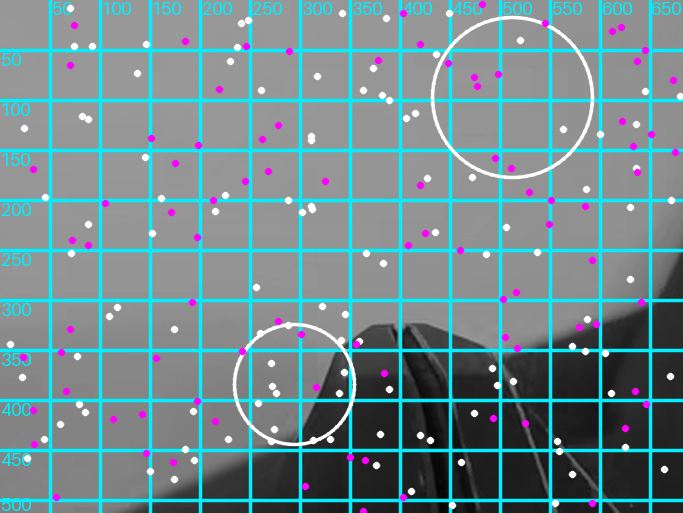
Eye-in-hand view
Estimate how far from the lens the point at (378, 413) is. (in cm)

About 6.9 centimetres

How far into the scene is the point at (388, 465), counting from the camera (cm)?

About 6.4 centimetres

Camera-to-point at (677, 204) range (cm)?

About 14.5 centimetres

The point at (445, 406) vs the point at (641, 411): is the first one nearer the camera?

Yes

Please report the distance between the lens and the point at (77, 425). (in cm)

About 10.5 centimetres

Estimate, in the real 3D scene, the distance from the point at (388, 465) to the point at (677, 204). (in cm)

About 10.4 centimetres

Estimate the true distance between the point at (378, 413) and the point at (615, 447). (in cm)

About 4.2 centimetres

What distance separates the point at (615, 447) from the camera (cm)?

About 9.6 centimetres

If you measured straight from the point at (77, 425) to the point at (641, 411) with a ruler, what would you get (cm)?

About 7.5 centimetres

